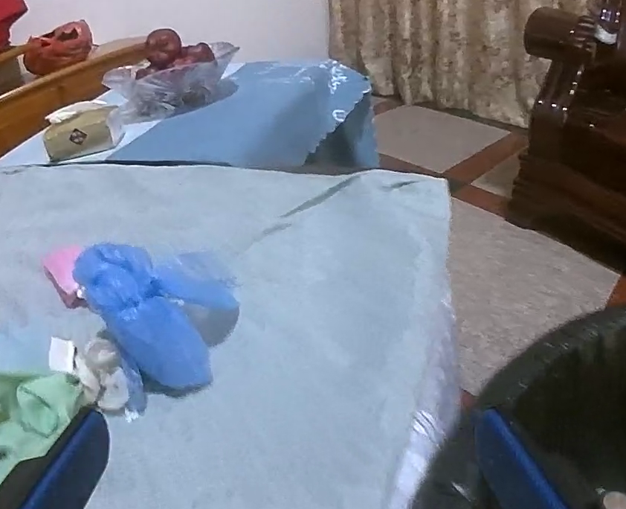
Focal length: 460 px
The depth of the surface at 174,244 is 39.0 cm.
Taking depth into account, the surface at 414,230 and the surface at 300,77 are 62.9 cm apart.
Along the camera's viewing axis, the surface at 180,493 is 19.9 cm out.
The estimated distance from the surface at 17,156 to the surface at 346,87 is 69.9 cm.
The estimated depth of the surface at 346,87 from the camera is 96.4 cm.
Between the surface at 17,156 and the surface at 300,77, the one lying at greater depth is the surface at 300,77.
